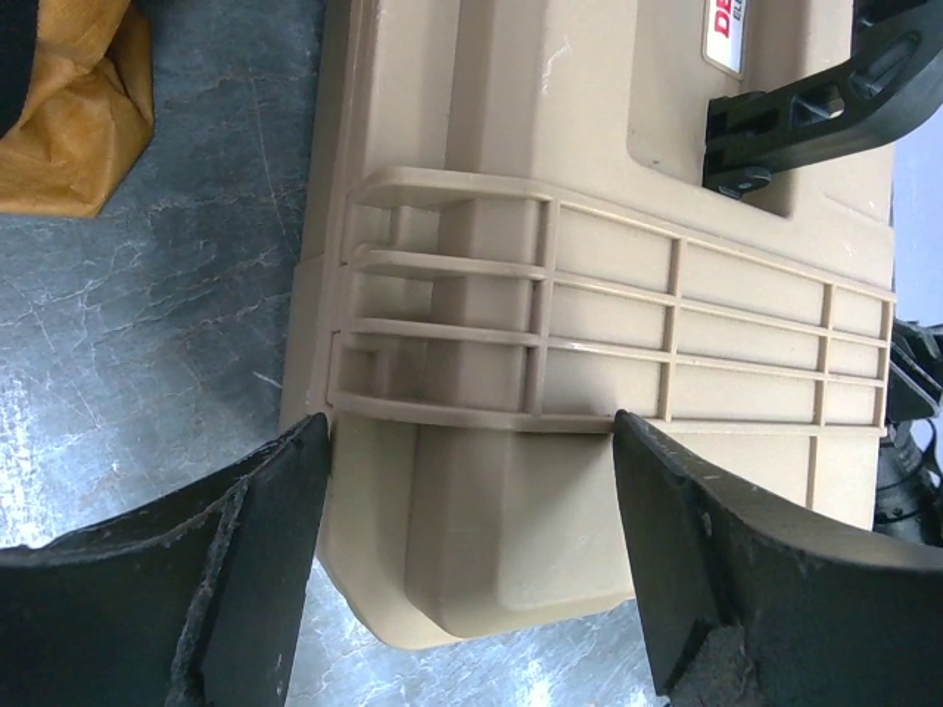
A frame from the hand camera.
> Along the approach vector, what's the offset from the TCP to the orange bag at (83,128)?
roughly 159 mm
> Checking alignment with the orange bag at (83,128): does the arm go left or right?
left
